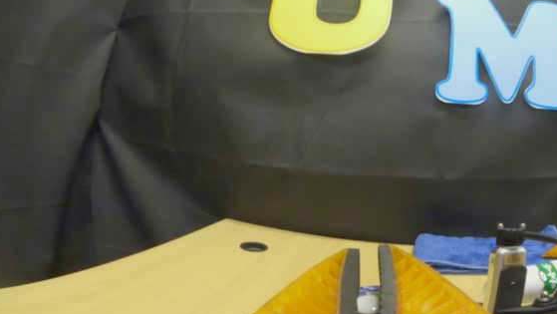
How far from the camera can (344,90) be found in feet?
2.327

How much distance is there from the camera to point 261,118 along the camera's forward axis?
76.1 centimetres

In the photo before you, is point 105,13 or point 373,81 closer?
point 373,81

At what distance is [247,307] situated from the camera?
42.1cm

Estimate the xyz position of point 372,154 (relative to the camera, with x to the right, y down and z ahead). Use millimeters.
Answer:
(209, -5, 694)

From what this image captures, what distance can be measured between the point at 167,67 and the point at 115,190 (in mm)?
423

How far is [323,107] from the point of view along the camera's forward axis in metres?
0.725

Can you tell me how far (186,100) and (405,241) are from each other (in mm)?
666

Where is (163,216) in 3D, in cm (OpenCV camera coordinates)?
(-32.9, 19.6, 85.0)

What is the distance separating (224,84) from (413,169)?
50.8cm

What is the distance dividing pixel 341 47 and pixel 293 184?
0.387m

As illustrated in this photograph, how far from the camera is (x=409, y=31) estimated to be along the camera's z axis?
25.84 inches

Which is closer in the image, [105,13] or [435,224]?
[435,224]

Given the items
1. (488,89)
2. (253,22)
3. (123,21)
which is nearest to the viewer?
(488,89)

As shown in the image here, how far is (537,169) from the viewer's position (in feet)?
1.839

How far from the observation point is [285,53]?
0.738 m

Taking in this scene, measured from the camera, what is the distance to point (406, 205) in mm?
679
